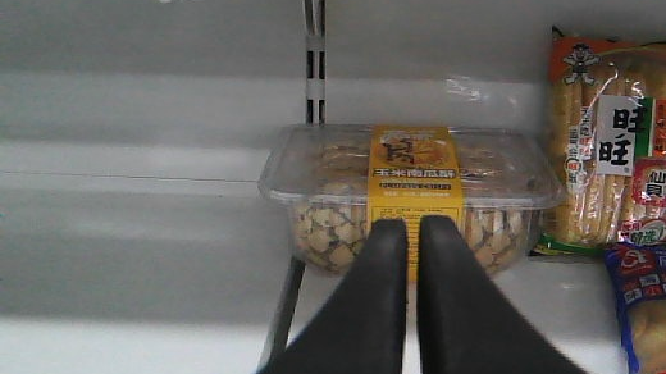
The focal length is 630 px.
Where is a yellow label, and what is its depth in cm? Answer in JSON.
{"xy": [414, 183], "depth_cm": 48.6}
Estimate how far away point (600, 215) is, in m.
0.555
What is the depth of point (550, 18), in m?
0.586
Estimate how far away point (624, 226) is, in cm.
55.5
